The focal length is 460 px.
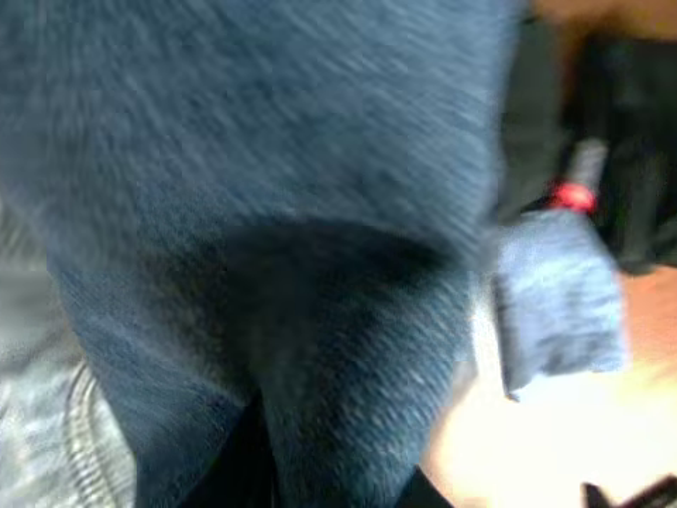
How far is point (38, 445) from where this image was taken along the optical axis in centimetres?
26.5

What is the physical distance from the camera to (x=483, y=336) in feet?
1.167

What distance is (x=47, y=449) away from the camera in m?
0.267

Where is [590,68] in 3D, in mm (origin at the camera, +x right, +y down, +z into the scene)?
(209, -154, 387)

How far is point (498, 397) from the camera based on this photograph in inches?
15.77

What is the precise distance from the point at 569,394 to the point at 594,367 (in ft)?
0.262

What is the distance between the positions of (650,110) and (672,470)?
0.390 metres

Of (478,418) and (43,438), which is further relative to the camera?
(478,418)

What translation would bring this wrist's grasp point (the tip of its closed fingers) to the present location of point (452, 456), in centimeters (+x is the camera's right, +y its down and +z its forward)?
(10.0, 13.7, 29.3)

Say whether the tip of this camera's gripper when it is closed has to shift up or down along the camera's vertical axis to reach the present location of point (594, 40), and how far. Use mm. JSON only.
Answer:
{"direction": "up", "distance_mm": 214}

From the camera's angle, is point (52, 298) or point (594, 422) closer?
point (52, 298)

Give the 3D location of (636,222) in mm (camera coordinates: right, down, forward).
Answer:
(240, -26, 376)

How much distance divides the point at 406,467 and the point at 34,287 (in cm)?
26.9

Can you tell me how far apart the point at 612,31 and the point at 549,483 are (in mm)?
420

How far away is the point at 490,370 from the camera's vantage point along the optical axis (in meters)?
0.381

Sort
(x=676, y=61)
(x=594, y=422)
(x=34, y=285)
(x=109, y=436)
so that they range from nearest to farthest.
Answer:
(x=34, y=285) < (x=109, y=436) < (x=676, y=61) < (x=594, y=422)

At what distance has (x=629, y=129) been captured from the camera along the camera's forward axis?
37.3 centimetres

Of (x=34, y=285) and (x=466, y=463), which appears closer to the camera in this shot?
(x=34, y=285)

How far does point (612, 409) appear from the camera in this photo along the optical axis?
462mm

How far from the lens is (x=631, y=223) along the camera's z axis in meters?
0.375

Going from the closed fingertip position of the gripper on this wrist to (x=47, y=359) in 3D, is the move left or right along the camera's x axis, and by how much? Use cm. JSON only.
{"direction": "left", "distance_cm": 16.8}

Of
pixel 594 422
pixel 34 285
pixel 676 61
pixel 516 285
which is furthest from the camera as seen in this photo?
pixel 594 422

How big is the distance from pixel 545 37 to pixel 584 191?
0.399ft

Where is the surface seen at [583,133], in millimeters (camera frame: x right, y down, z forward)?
(196, -97, 373)

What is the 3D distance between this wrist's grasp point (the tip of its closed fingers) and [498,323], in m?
0.282

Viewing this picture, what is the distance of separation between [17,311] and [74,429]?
0.080m

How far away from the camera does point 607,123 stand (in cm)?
37.6
